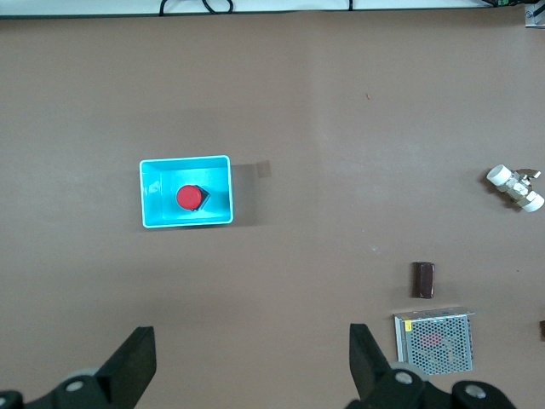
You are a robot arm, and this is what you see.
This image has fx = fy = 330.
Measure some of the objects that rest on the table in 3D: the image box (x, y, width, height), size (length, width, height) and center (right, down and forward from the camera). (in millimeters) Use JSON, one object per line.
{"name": "dark brown block", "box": [413, 262, 22, 37], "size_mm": [63, 28, 21], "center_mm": [271, 134, 586]}

